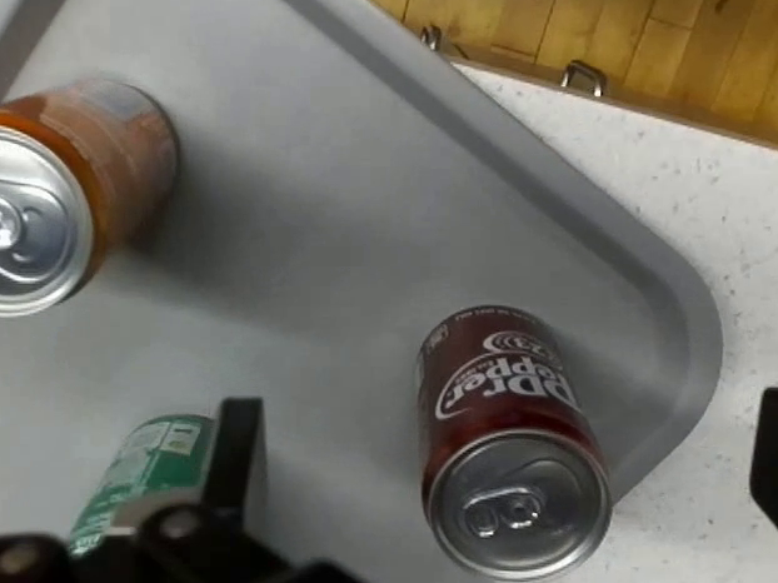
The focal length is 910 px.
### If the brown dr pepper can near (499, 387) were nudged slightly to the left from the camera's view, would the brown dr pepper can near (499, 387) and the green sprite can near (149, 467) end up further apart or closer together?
closer together

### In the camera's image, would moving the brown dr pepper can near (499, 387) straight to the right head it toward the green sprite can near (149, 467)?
no

